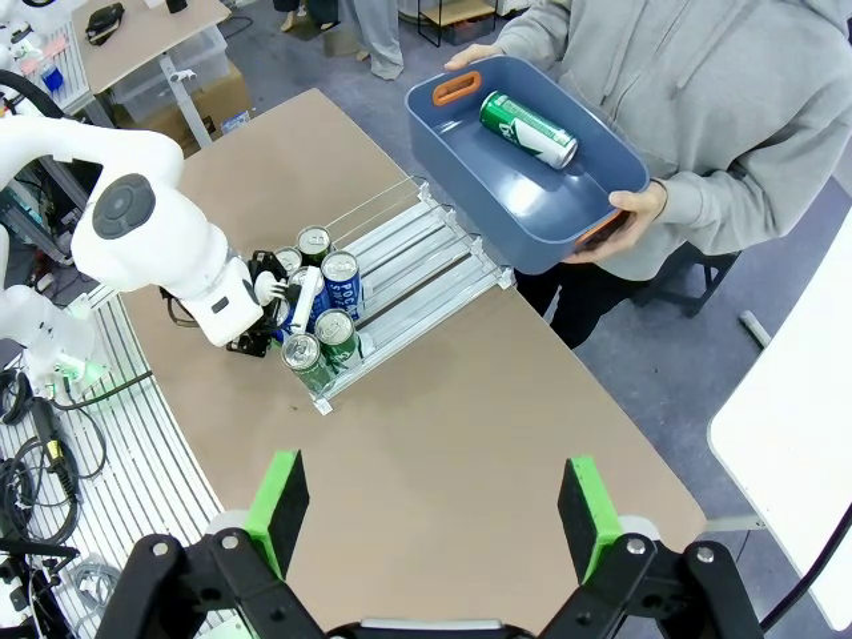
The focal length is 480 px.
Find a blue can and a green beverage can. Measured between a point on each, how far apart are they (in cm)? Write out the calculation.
Blue can: at (341, 272), depth ~ 65.6 cm
Green beverage can: at (338, 338), depth ~ 62.0 cm
Difference in the image plane ~ 9.2 cm
Depth difference = 65.6 - 62.0 = 3.6 cm
Total distance = sqrt(difference in the image plane**2 + depth difference**2) = sqrt(9.2**2 + 3.6**2) = 9.9 cm
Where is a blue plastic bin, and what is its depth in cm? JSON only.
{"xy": [539, 212], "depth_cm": 61.5}
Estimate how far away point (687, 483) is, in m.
1.54
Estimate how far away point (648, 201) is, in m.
0.51
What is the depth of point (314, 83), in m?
2.22
